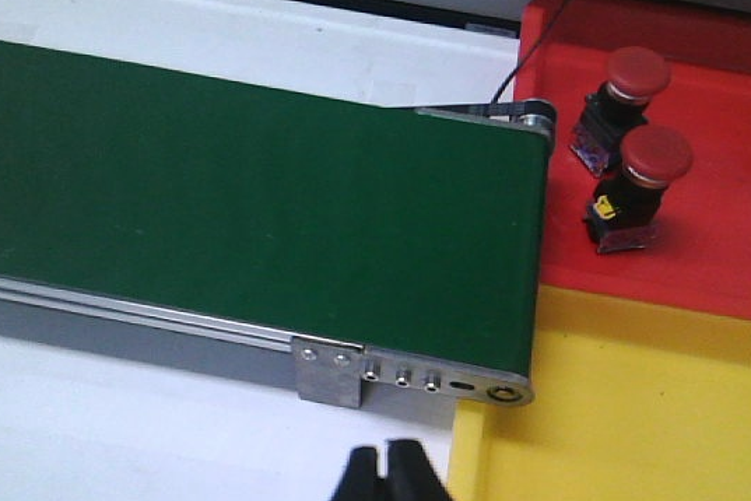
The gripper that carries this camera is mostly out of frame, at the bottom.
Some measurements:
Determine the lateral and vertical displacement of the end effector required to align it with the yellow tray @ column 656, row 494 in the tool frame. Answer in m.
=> The in-plane displacement from the gripper axis to the yellow tray @ column 656, row 494 amounts to 0.138 meters to the right and 0.144 meters down.
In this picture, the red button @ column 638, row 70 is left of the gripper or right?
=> My answer: right.
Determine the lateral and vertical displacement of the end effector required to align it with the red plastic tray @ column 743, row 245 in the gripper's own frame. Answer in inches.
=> Go 8.8 inches to the right and 1.8 inches down.
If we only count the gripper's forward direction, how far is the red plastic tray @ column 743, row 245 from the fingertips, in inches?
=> Approx. 13.0 inches.
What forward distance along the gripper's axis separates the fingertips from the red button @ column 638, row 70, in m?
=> Close to 0.333 meters.
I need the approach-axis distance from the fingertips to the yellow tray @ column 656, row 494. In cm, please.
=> 20.5 centimeters ahead.
